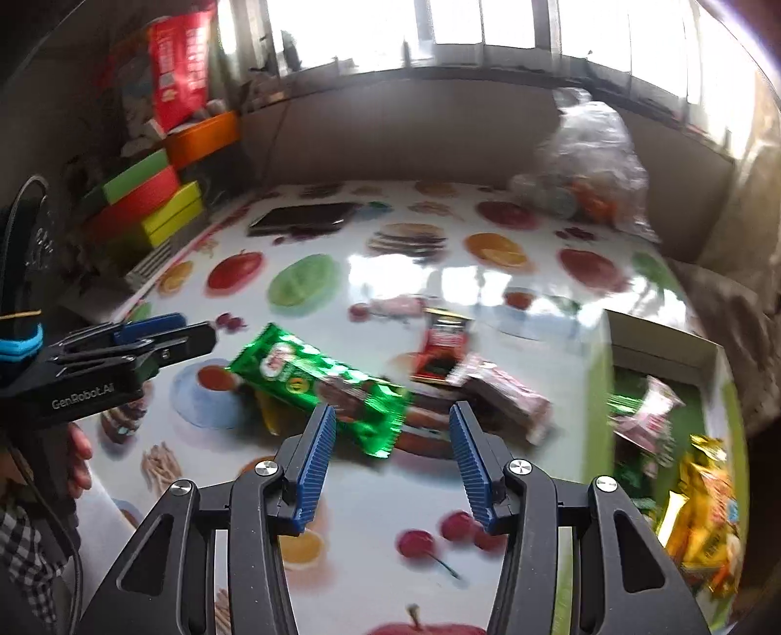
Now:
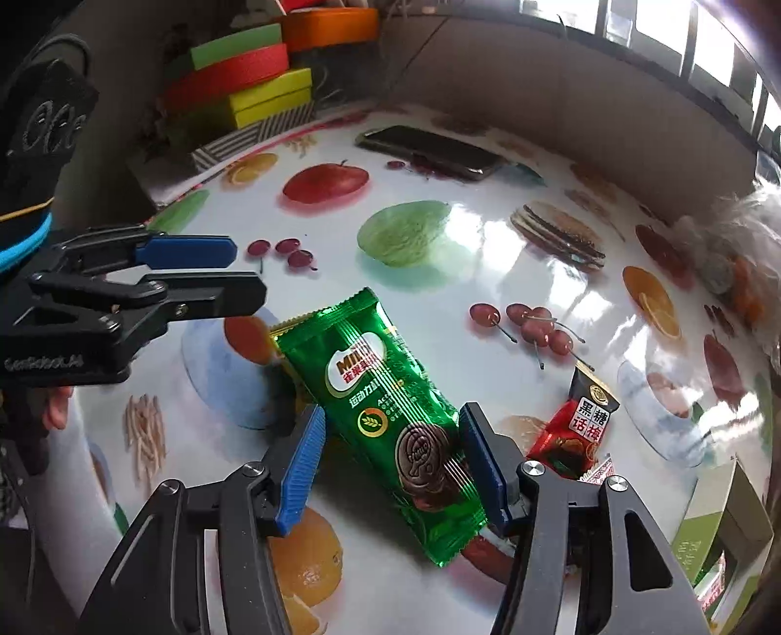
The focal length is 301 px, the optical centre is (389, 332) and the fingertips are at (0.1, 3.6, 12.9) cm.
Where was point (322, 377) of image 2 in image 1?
[259, 374]
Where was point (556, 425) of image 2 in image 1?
[424, 348]
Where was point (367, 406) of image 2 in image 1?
[290, 378]
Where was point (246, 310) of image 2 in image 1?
[206, 348]
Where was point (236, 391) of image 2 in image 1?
[218, 410]
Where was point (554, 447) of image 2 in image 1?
[429, 361]
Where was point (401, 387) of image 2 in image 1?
[307, 362]
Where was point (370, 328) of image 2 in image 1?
[278, 340]
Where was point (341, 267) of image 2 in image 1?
[262, 318]
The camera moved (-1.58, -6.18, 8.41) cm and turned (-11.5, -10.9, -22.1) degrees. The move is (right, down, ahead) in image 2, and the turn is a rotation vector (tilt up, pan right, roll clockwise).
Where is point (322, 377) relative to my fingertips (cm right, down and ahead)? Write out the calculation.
Match in image 1: (259, 374)
Lens distortion: small
With the camera's turn undone = (259, 374) rotated by (11.5, 10.9, 22.1) degrees = (326, 275)
Shift in y = 275 − 377 = -102 px
Pixels from centre = 275 − 332 = -57 px
Depth = (focal length × move down − pixels from centre × move ahead) / shift = (301 × (-6.18) − (-57) × 8.41) / (-102) = (-1860.18 − (-479.37)) / (-102) = -1380.81 / (-102) = 13.5 cm
Right of the camera = (x − centre x) × depth / focal length = (322 − 389) × 13.5 / 301 = -3.0 cm
Down from the camera = (y − centre y) × depth / focal length = (377 − 332) × 13.5 / 301 = 2.0 cm
From the fingertips = (right, down, depth) − fingertips = (-3.0, 2.0, 13.5) − (0.1, 3.6, 12.9) = (-3.1, -1.6, 0.6) cm
Would the fingertips close on that exact spot? maybe
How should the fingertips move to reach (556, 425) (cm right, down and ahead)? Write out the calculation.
Match in image 1: (424, 348)
Lens distortion: too large to triangulate
Depth ≈ 13.1 cm
Right of the camera ≈ 8.5 cm
Down from the camera ≈ 4.8 cm
From the fingertips = (right, down, depth) − fingertips = (8.5, 4.8, 13.1) − (0.1, 3.6, 12.9) = (8.4, 1.2, 0.2) cm
Would the fingertips close on that exact spot? no
